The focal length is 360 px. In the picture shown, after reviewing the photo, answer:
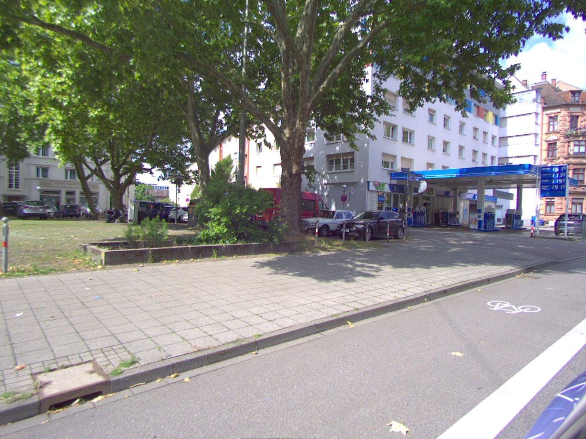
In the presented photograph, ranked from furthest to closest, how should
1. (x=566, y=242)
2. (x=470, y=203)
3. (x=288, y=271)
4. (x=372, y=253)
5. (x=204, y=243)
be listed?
(x=470, y=203)
(x=566, y=242)
(x=372, y=253)
(x=204, y=243)
(x=288, y=271)

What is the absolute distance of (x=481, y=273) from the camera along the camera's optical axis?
9163 millimetres

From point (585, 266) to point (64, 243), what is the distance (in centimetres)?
1648

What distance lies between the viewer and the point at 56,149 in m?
20.6

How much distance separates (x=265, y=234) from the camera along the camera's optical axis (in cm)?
1090

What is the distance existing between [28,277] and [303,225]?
10.6m

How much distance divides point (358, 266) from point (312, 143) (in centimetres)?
2882

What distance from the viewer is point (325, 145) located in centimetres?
3524

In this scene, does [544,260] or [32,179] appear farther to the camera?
[32,179]

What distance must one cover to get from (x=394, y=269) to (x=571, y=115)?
5377 centimetres

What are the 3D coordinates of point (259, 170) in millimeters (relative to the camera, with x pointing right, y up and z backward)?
(-4216, 5937, -45194)

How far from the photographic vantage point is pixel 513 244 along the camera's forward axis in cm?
1736

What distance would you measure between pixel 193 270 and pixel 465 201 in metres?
44.9

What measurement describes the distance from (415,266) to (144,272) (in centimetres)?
676

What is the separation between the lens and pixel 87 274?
6.77m

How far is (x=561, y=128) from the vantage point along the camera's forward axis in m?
49.1

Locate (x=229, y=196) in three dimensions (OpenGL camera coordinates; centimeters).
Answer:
(-207, 71, -1162)

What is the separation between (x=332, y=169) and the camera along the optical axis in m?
35.1

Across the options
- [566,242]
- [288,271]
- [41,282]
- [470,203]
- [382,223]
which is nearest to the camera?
[41,282]

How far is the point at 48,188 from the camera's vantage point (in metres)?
50.6

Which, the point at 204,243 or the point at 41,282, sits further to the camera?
the point at 204,243

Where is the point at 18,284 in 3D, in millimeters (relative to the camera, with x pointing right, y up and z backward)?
(-4532, -1043, -5823)

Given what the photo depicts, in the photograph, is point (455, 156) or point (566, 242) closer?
point (566, 242)
